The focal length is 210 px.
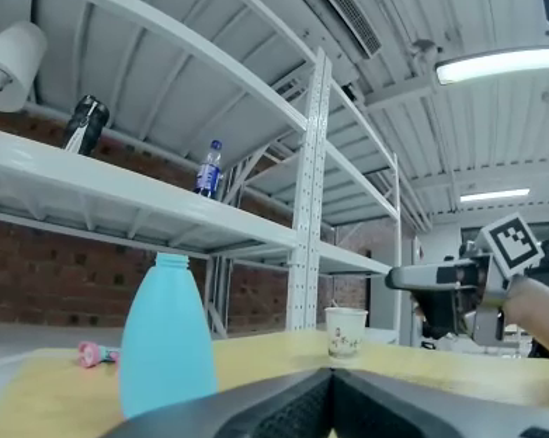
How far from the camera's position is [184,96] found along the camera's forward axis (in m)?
0.721

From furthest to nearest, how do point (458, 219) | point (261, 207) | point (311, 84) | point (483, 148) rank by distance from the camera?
point (458, 219) → point (483, 148) → point (261, 207) → point (311, 84)

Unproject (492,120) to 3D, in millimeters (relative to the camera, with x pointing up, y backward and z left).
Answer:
(1370, -1629, -2394)

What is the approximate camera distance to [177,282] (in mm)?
160

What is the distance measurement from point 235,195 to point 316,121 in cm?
60.5

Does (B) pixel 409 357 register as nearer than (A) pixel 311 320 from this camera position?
Yes

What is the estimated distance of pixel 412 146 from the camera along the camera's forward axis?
2.560m

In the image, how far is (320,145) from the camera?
2.623ft

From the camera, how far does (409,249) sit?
196.7cm

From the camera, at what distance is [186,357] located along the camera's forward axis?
0.138 meters

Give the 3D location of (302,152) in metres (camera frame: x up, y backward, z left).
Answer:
(0.231, -0.733, -0.089)

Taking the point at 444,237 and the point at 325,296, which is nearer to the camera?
the point at 325,296

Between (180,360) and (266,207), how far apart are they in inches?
51.73

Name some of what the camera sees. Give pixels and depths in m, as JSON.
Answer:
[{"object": "cup", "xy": [344, 332], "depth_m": 0.292}]

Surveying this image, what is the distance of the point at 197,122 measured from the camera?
84.2 centimetres

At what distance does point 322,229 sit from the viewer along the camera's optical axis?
1769 mm

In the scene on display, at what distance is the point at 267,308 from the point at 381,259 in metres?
1.589

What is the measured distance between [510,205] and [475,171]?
6.992ft
